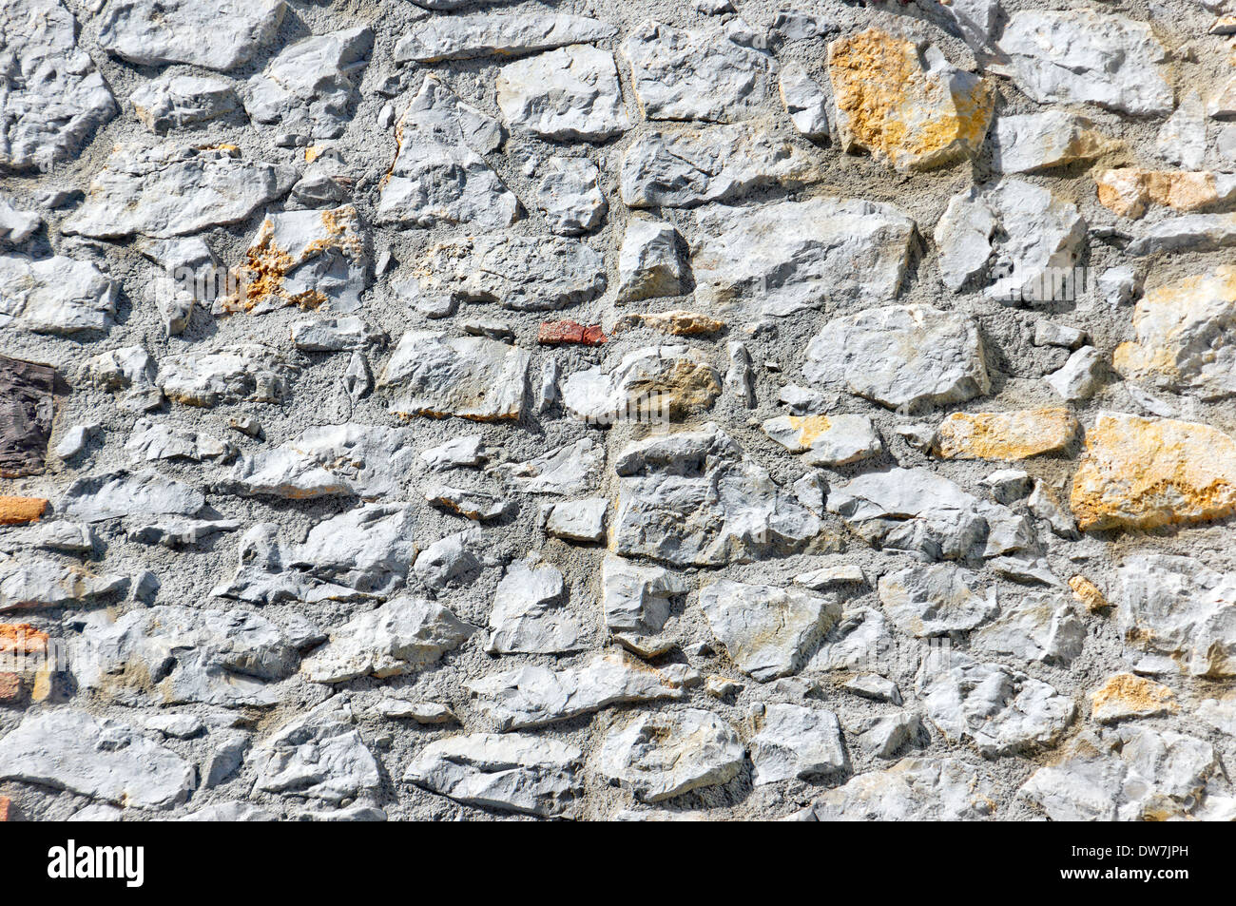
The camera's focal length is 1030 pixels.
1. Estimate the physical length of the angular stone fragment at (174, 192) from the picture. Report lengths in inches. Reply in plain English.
Measured end to end, the angular stone fragment at (174, 192) is approximately 14 in.
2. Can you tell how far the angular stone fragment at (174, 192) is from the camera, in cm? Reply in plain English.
The camera is separated from the angular stone fragment at (174, 192) by 156 cm.
